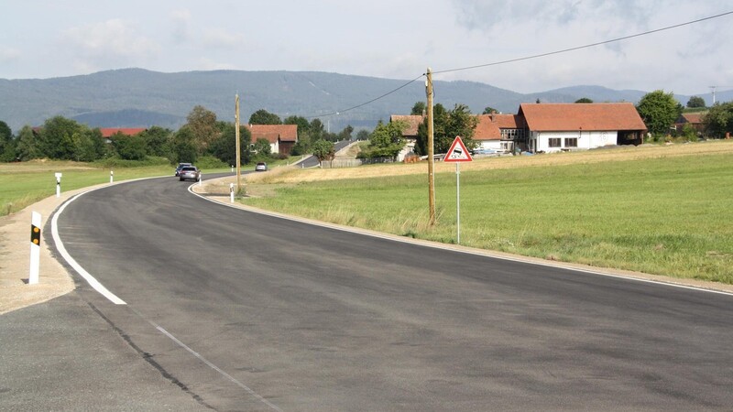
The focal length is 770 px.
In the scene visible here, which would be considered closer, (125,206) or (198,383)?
(198,383)

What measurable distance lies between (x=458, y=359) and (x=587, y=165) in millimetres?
65238

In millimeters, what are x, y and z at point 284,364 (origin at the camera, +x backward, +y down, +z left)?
(-7797, 1602, 826)

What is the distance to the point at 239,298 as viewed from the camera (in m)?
11.8

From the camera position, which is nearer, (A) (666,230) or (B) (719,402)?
(B) (719,402)

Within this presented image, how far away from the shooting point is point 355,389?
273 inches

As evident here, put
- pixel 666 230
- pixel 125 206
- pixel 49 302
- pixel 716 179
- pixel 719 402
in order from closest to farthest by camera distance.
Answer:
pixel 719 402 < pixel 49 302 < pixel 666 230 < pixel 125 206 < pixel 716 179

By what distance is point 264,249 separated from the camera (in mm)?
19094

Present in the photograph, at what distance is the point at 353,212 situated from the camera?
114 feet

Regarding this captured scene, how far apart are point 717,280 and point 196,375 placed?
36.6 ft

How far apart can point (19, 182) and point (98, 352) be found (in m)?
74.2

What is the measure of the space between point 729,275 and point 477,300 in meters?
6.31

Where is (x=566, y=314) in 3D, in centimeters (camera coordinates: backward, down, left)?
(-1066, 150, -276)

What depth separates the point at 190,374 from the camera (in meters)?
7.39

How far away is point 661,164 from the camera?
64.7 m

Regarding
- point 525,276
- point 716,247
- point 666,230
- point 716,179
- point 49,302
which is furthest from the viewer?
point 716,179

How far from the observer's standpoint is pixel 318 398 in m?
6.64

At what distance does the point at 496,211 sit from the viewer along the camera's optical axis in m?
36.4

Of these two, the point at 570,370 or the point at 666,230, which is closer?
the point at 570,370

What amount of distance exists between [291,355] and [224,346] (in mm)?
863

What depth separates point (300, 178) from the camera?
78.8 metres

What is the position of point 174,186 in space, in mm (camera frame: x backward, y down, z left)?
(-61500, -1566, 15259)

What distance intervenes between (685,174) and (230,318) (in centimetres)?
5245
